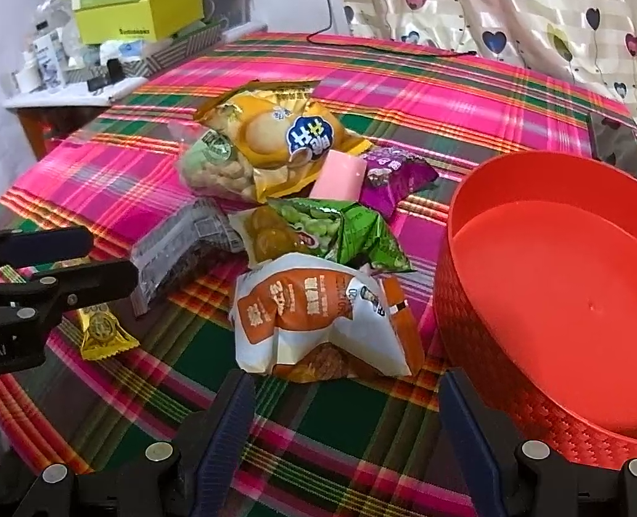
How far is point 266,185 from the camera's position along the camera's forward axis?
0.262 m

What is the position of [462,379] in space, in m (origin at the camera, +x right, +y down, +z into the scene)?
(0.041, 0.035, 0.099)

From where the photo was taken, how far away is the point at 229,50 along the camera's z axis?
24.93 inches

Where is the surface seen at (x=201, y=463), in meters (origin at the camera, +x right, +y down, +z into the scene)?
(-0.026, 0.044, 0.071)

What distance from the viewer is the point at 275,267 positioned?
174mm

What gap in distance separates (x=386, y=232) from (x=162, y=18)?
2.149 ft

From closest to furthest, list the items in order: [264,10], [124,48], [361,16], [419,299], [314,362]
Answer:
[314,362] → [419,299] → [124,48] → [361,16] → [264,10]

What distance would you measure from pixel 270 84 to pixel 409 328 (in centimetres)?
20.8

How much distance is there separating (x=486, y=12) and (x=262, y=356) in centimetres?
71.4

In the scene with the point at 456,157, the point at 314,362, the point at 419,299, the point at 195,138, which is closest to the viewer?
the point at 314,362

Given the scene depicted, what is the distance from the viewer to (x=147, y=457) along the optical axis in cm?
7.0

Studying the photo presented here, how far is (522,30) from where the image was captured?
1.691 ft

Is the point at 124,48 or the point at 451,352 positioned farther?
the point at 124,48

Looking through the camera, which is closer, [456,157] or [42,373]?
[42,373]

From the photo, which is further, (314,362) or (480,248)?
(480,248)

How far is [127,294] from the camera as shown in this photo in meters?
0.161

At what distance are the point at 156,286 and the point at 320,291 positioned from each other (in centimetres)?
12.4

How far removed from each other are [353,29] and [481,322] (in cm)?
77.4

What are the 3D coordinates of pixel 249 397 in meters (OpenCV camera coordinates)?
(-0.020, 0.040, 0.104)

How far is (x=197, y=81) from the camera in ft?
1.691

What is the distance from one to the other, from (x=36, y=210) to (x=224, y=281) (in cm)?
27.2

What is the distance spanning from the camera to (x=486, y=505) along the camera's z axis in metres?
0.064

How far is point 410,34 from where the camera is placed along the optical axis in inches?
25.22
